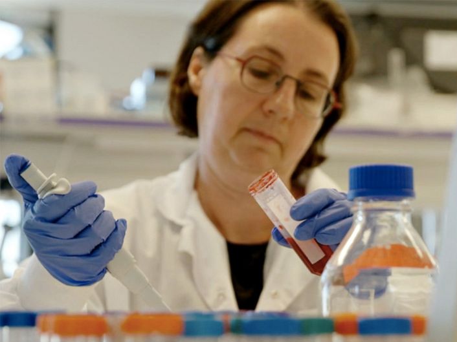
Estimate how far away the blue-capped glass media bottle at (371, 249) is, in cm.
120.6
